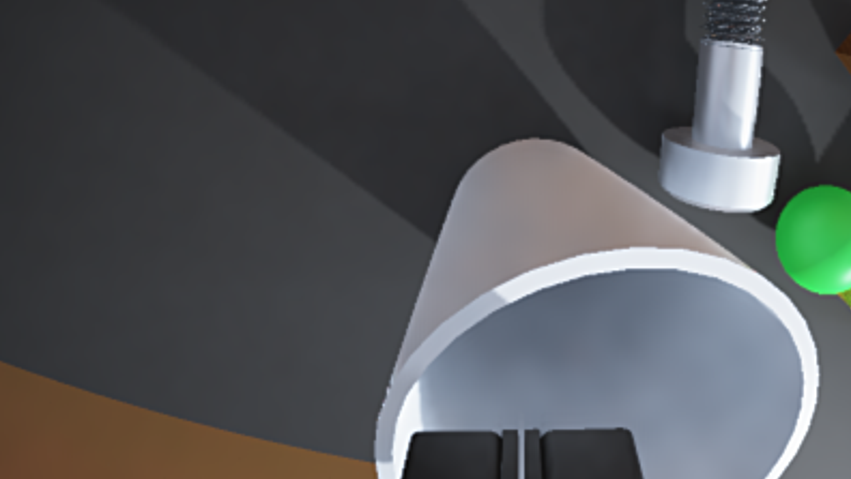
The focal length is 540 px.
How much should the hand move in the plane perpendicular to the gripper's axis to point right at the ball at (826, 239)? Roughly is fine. Right by 10 cm, up by 1 cm
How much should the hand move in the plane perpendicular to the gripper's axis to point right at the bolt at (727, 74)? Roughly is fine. Right by 6 cm, up by 6 cm
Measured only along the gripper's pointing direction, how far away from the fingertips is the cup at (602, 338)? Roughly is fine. 8 cm
